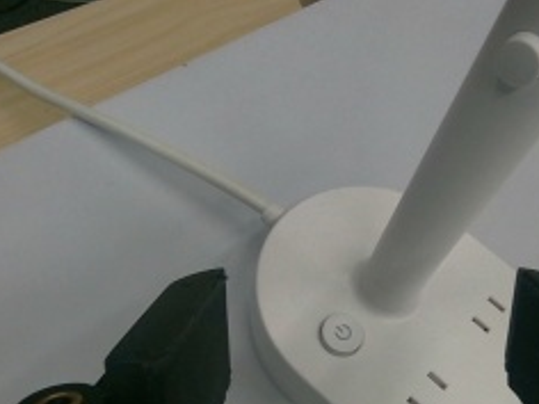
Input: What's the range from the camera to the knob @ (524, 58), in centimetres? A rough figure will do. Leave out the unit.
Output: 9
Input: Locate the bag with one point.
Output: bag not visible
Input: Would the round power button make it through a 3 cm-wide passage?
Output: yes
